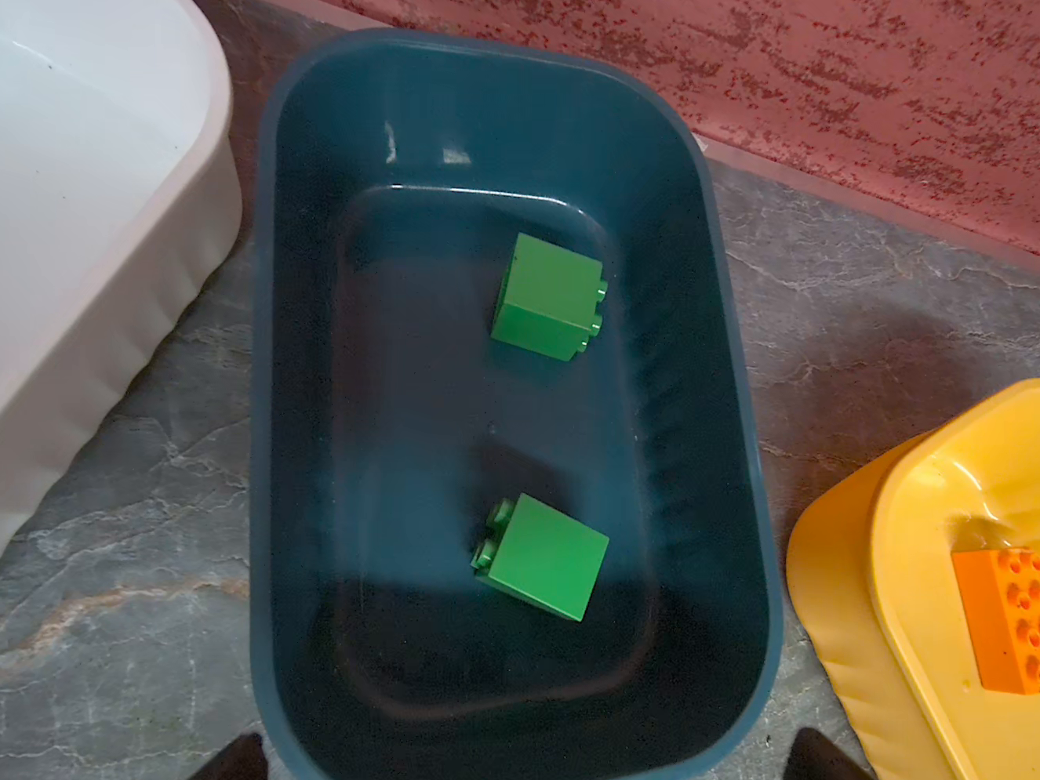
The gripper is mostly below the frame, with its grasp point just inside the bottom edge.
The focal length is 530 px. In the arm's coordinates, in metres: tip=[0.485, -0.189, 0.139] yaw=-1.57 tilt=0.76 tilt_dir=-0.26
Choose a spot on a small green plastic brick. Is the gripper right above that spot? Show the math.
Small green plastic brick: at (540, 556)
Where the gripper would land: (448, 682)
Error right in the picture ≈ 0.029 m
Error up in the picture ≈ 0.043 m
Picture right, in the arm's axes = (cos(yaw), sin(yaw)) = (cos(-1.57), sin(-1.57)) = (0.001, -1.000)
Picture up, in the arm's axes = (-sin(yaw), cos(yaw)) = (1.000, 0.001)
Move = error right × picture right + error up × picture up = 0.029 × (0.001, -1.000) + 0.043 × (1.000, 0.001) = (0.043, -0.029) m
New position = tip + move = (0.485, -0.189) + (0.043, -0.029) = (0.528, -0.218) m
Length of the move = √(0.043² + (-0.029)²) = 0.052 m
Lined up (within 0.02 m)? 0.052 ≥ 0.02, so no
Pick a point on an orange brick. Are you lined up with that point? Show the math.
Orange brick: at (999, 576)
Where the gripper would land: (448, 682)
Error right in the picture ≈ 0.266 m
Error up in the picture ≈ 0.039 m
Picture right, in the arm's axes = (cos(yaw), sin(yaw)) = (cos(-1.57), sin(-1.57)) = (0.001, -1.000)
Picture up, in the arm's axes = (-sin(yaw), cos(yaw)) = (1.000, 0.001)
Move = error right × picture right + error up × picture up = 0.266 × (0.001, -1.000) + 0.039 × (1.000, 0.001) = (0.039, -0.266) m
New position = tip + move = (0.485, -0.189) + (0.039, -0.266) = (0.524, -0.455) m
Length of the move = √(0.039² + (-0.266)²) = 0.269 m
Lined up (within 0.02 m)? 0.269 ≥ 0.02, so no
